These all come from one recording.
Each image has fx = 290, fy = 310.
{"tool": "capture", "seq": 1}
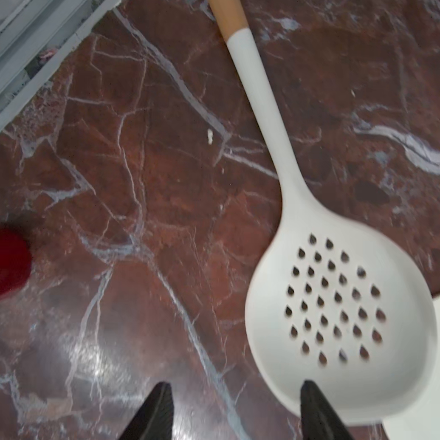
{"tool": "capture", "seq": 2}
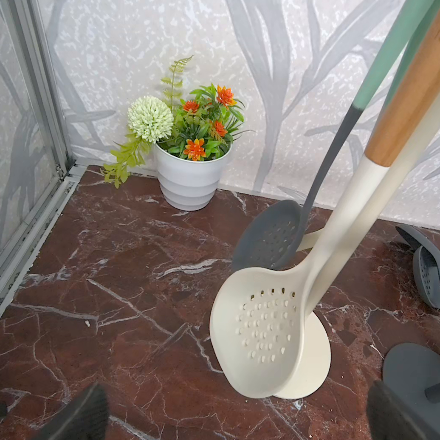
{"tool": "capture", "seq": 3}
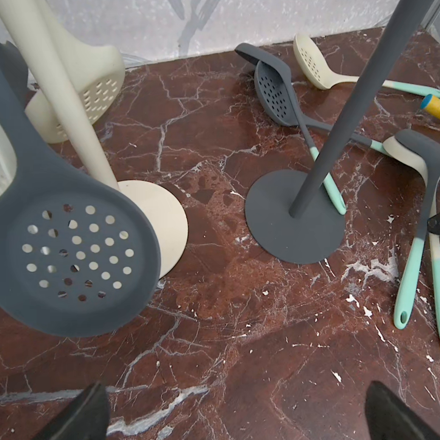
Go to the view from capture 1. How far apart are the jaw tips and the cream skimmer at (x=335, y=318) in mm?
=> Close to 106 mm.
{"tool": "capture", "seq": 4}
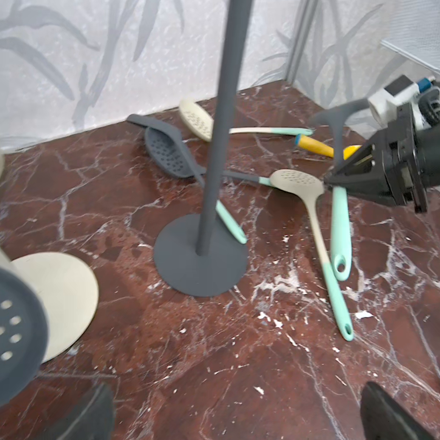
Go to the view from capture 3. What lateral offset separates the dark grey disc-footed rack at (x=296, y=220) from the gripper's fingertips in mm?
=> That's 78 mm right.
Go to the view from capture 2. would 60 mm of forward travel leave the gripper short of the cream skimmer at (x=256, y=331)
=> Yes.
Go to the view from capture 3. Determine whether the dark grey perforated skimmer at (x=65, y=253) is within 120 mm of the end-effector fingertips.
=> No.
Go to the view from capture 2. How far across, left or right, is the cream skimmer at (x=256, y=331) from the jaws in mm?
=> Roughly 17 mm right for the cream skimmer at (x=256, y=331).
